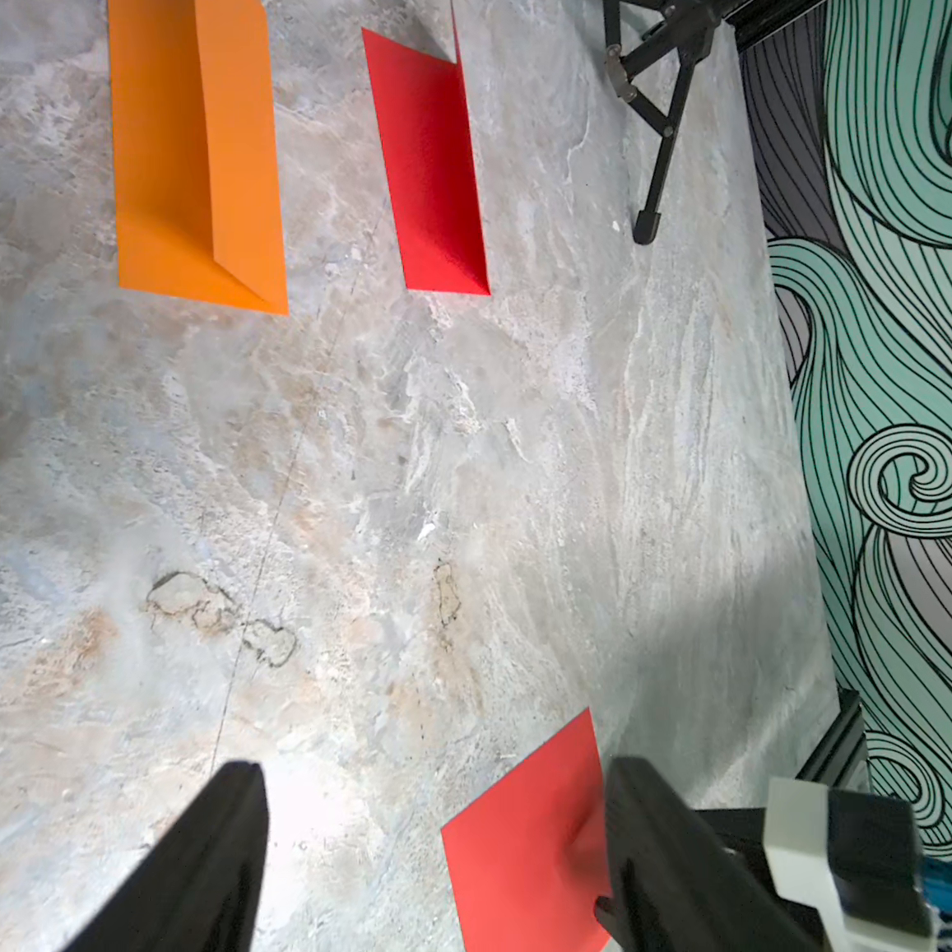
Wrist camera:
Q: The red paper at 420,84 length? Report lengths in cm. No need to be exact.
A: 12 centimeters.
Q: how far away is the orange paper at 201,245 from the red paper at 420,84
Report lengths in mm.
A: 158 millimeters.
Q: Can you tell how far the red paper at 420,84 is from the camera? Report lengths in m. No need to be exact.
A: 0.29 meters.
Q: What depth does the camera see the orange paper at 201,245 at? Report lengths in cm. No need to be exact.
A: 21 centimeters.
